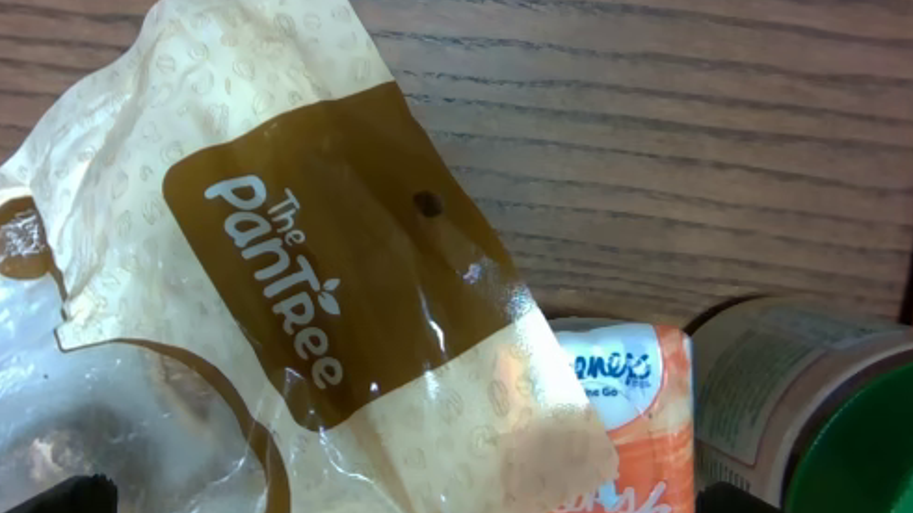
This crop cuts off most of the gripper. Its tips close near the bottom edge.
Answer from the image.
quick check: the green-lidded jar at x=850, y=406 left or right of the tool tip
right

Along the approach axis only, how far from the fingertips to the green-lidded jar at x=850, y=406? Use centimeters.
2.5

